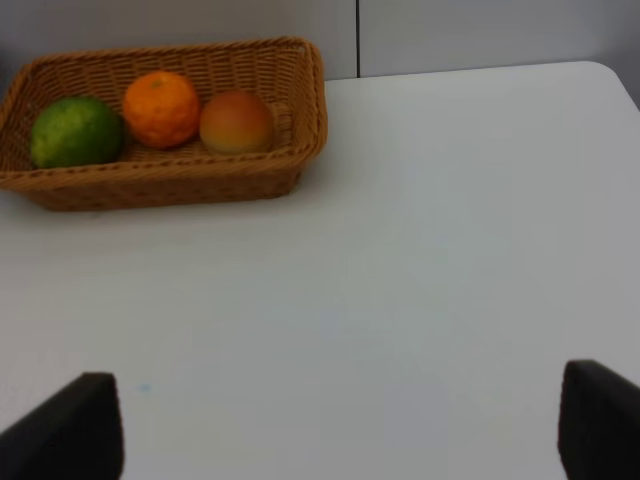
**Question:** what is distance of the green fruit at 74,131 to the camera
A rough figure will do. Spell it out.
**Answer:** Five hundred thirty-two millimetres.

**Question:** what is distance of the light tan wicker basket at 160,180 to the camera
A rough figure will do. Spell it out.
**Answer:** Four hundred ninety-five millimetres.

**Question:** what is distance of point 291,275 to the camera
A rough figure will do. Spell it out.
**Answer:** Four hundred ninety-two millimetres.

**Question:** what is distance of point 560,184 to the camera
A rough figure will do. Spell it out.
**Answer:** Five hundred forty-three millimetres.

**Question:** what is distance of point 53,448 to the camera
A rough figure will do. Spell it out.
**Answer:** Ninety-four millimetres.

